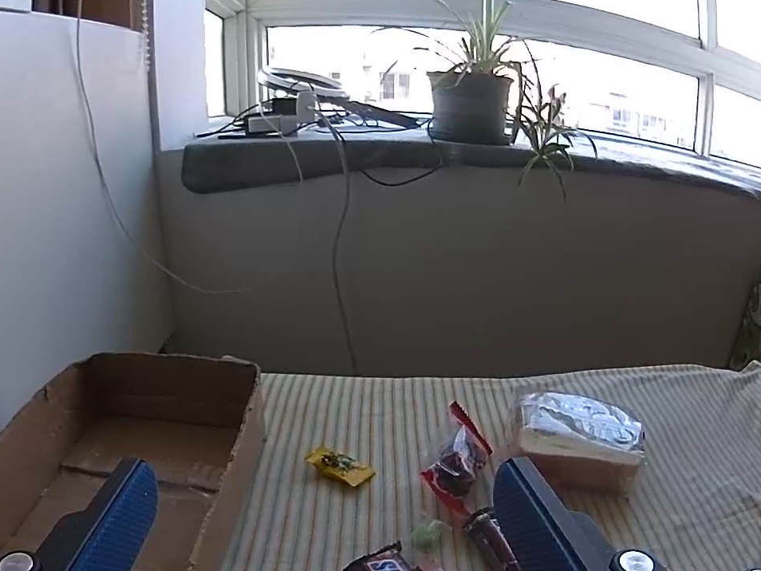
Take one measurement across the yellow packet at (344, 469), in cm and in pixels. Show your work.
Physical size: about 4.9 cm
Edge pixels: (308, 454), (369, 480)
Size in the image = sqrt((369 - 308)^2 + (480 - 454)^2) = 66 px
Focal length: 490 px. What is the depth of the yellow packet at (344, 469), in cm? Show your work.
Depth = focal length * physical size / size in the image = 490 * 4.9 / 66 = 36.4 cm
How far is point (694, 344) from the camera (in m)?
0.821
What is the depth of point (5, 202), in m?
0.382
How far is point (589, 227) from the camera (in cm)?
73.2
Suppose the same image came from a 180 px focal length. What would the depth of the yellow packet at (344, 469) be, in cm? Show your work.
Depth = focal length * physical size / size in the image = 180 * 4.9 / 66 = 13.4 cm
